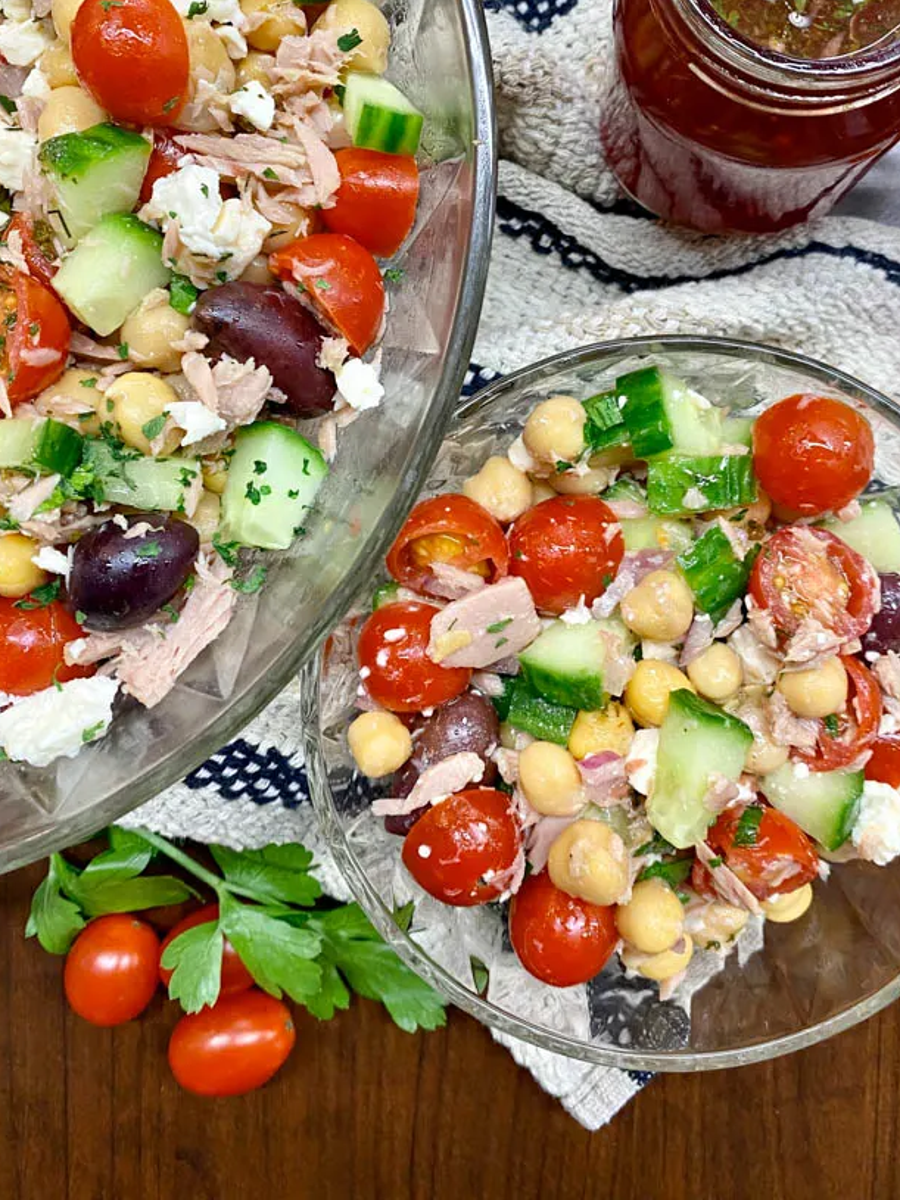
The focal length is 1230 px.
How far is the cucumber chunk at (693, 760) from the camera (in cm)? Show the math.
Edge pixels: (715, 707), (670, 844)
Real size ≈ 3.0 cm
Size in the image = sqrt((715 - 670)^2 + (844 - 707)^2) = 144 px
Depth = focal length * real size / size in the image = 1230 * 3.0 / 144 = 25.6 cm
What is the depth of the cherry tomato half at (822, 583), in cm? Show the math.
Edge pixels: (748, 583), (879, 583)
Real size ≈ 2.8 cm
Size in the image = 879 - 748 = 131 px
Depth = focal length * real size / size in the image = 1230 * 2.8 / 131 = 26.3 cm
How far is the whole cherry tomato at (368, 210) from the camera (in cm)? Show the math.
Edge pixels: (406, 156), (378, 258)
Real size ≈ 2.0 cm
Size in the image = sqrt((406 - 378)^2 + (258 - 156)^2) = 106 px
Depth = focal length * real size / size in the image = 1230 * 2.0 / 106 = 23.2 cm
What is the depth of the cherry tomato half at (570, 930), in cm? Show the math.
Edge pixels: (510, 907), (610, 958)
Real size ≈ 2.4 cm
Size in the image = sqrt((610 - 510)^2 + (958 - 907)^2) = 112 px
Depth = focal length * real size / size in the image = 1230 * 2.4 / 112 = 26.4 cm
